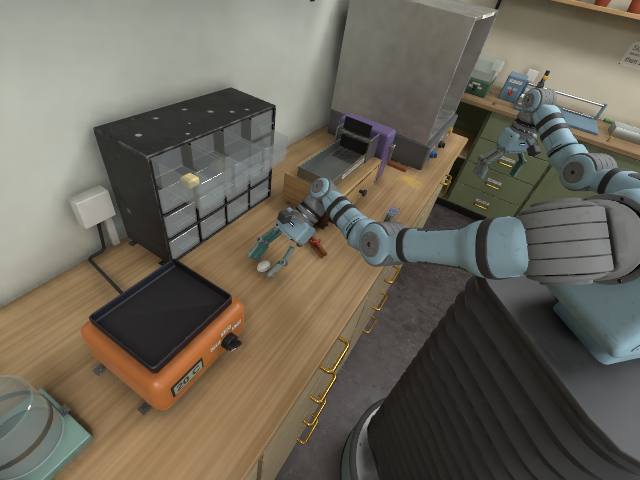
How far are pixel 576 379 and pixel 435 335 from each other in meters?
0.334

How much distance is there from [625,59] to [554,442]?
280.4cm

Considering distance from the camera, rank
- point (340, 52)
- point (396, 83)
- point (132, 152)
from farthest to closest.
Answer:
point (340, 52), point (396, 83), point (132, 152)

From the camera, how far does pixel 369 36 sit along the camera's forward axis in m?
1.203

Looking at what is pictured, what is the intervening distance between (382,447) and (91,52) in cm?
129.3

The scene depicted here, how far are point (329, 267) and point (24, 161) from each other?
0.669 meters

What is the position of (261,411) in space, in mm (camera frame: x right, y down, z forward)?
(-107, 313, 602)

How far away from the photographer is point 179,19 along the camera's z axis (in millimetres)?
724

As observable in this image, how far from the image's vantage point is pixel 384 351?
172.6 cm

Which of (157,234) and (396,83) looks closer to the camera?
(157,234)

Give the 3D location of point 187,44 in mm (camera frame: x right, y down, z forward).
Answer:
(-308, -455, 768)

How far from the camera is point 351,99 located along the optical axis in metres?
1.364

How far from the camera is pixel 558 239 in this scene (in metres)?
0.371

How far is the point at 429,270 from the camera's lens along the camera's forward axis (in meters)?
2.228

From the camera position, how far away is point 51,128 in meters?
0.609

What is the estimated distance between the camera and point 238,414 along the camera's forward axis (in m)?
0.593

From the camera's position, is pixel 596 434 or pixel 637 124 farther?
pixel 637 124

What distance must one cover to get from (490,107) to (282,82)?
168.7cm

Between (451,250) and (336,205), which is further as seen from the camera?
(336,205)

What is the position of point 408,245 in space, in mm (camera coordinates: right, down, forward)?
(150, 9, 559)

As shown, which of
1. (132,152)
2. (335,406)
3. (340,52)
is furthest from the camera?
(335,406)

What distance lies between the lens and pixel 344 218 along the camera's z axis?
721 mm

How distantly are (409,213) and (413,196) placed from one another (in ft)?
0.381
